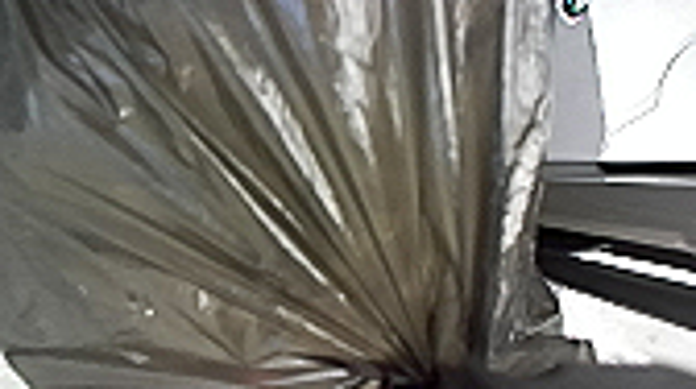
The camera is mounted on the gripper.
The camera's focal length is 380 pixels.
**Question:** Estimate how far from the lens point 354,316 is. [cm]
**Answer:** 14.1 cm

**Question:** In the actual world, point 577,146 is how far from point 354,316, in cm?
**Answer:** 55.8 cm

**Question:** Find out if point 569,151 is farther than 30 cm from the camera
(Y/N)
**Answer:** Y

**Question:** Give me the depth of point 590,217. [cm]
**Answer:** 22.6 cm

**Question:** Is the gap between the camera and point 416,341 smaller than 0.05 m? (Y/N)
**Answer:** N

